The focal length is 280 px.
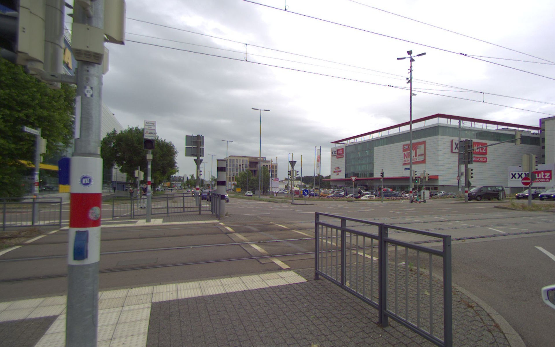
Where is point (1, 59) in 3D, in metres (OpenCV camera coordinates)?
(-1.79, -0.72, 1.83)

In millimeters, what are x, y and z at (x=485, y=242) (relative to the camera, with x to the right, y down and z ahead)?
(4944, 1548, 6834)

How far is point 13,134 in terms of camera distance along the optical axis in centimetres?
2744

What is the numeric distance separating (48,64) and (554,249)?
907cm

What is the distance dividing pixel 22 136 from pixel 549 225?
3471cm

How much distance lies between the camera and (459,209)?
50.0 feet

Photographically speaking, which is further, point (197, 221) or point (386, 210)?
point (386, 210)

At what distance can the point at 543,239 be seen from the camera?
287 inches

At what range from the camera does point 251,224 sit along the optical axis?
9.63 metres

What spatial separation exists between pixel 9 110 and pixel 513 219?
3444cm

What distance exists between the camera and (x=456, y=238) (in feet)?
24.1

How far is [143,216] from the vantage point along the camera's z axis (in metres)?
11.9

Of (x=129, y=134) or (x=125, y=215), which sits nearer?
(x=125, y=215)

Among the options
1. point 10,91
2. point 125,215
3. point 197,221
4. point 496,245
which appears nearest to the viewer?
point 496,245

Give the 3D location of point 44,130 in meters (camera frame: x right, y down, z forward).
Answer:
(-20.51, -3.75, 24.81)

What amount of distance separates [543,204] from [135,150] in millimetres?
45630

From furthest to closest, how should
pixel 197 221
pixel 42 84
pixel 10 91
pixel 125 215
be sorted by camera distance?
pixel 10 91
pixel 125 215
pixel 197 221
pixel 42 84

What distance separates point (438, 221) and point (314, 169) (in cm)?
5066

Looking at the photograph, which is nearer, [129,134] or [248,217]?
[248,217]

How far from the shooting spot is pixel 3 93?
23.0 m

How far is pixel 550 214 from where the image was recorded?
42.2 ft

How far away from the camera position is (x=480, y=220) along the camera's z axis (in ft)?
35.5

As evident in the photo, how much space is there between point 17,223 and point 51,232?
10.0 ft
